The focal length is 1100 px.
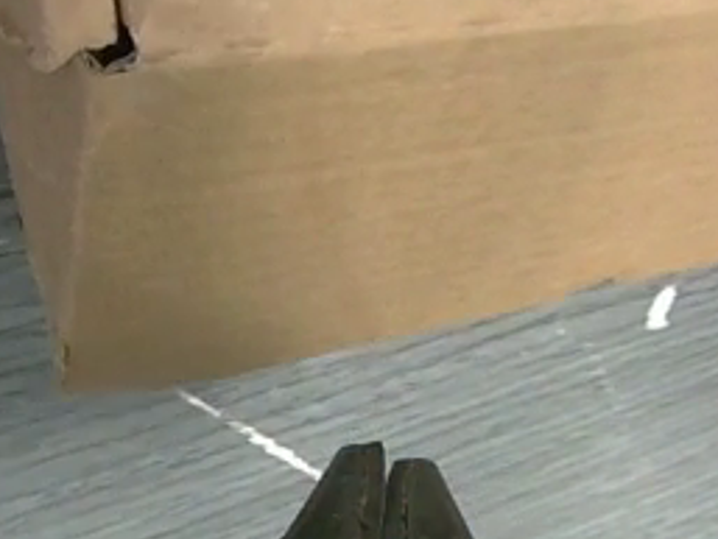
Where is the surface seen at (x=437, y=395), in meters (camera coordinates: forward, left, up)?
(0.193, -0.014, -0.022)

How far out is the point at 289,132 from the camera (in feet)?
0.330

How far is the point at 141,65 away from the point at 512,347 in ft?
0.408

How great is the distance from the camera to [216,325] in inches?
5.13

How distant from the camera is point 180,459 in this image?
172 millimetres

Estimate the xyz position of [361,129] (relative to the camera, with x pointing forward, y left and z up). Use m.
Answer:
(0.105, 0.000, 0.013)

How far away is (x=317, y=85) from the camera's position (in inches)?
3.77

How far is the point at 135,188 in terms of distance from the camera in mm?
99

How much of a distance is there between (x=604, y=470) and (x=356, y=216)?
12.3 centimetres

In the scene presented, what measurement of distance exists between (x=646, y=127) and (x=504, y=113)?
1.01 inches

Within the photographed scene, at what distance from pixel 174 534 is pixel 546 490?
0.077 metres

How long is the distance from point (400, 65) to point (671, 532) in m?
0.174

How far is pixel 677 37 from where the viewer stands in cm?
11.4

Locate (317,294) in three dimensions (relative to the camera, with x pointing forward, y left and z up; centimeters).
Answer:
(13.3, 0.5, -0.3)

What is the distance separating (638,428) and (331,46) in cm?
15.1

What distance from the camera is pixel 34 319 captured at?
0.153 metres

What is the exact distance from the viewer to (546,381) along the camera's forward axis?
8.04 inches

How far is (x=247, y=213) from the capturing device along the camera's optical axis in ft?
0.361
